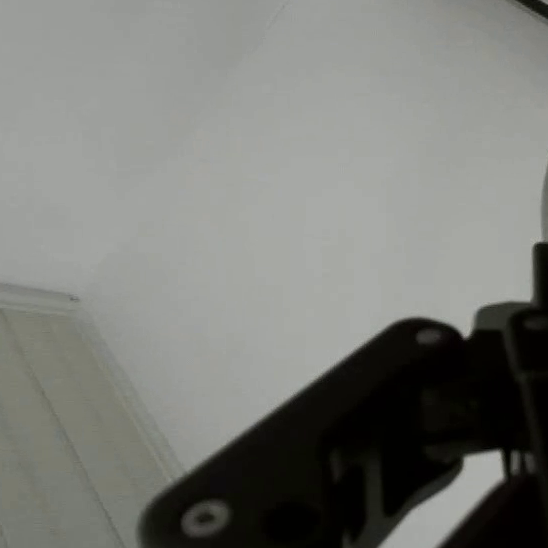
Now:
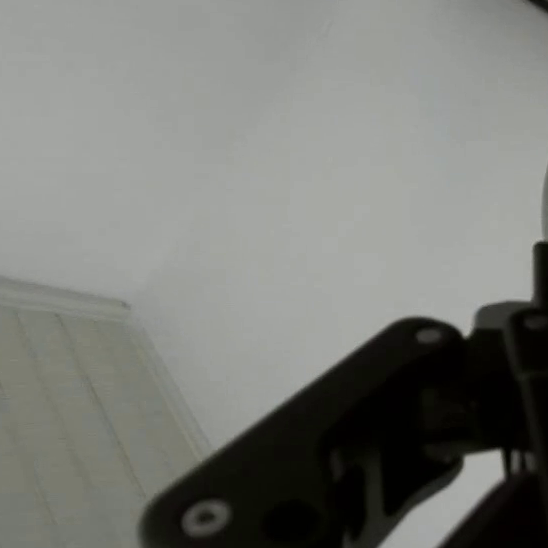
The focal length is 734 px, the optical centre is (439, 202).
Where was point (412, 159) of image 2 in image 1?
[367, 144]
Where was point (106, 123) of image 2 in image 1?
[47, 110]
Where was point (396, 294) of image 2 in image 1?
[352, 282]
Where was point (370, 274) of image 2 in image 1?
[326, 262]
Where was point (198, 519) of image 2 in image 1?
on the gripper
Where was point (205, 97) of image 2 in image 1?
[152, 83]
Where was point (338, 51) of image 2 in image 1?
[291, 35]
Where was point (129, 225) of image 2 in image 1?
[75, 217]
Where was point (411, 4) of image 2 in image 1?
out of view
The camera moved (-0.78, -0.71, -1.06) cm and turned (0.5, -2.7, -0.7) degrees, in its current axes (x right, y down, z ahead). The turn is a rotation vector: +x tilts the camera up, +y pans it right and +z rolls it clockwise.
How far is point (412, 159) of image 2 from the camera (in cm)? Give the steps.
In image 1: (367, 144)
Lens distortion: small
Without the rotation = (367, 144) rotated by (-0.5, 2.7, 0.7) degrees = (402, 150)
Shift in x = 402 - 412 = -10 px
Pixels from centre = 402 - 439 = -37 px
Depth = (focal length · move right - pixels from centre · move ahead) / shift = (734 · (-0.78) - (-37) · (-1.06)) / (-10) = (-572.52 - 39.22) / (-10) = -611.74 / (-10) = 61.2 cm
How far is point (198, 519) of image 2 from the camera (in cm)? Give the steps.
In image 1: it moves with the camera, so can't triangulate
Depth ≈ 8.2 cm
